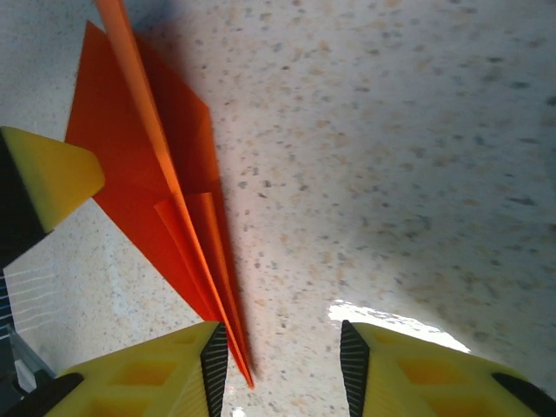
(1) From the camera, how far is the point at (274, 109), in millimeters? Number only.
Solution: 126
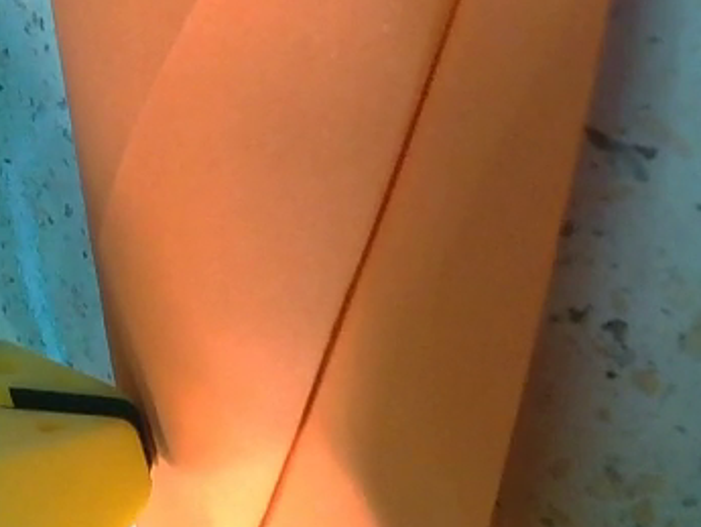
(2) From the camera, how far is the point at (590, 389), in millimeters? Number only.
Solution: 78
